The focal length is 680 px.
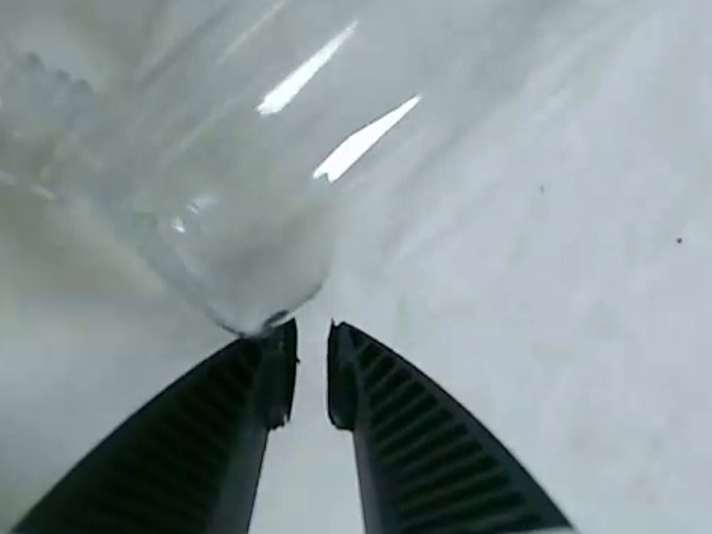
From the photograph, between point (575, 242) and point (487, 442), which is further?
point (575, 242)

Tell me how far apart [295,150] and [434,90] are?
0.03 m

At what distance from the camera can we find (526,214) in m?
0.14

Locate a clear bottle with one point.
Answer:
(225, 103)

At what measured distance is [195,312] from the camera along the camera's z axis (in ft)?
0.46

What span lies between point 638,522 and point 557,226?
76 mm

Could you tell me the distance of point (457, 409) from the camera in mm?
110

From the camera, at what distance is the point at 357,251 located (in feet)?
0.46

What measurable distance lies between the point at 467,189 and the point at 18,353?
9.7 cm

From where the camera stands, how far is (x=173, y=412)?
10.7 cm

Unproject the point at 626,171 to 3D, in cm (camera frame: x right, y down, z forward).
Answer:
(5.6, -2.0, 14.3)

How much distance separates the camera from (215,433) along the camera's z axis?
0.10m

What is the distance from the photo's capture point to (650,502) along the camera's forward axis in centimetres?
16.3

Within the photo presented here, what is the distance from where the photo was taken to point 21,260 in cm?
13.2

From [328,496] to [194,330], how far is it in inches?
1.93

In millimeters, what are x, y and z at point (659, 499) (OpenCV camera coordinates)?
(72, 55, 163)
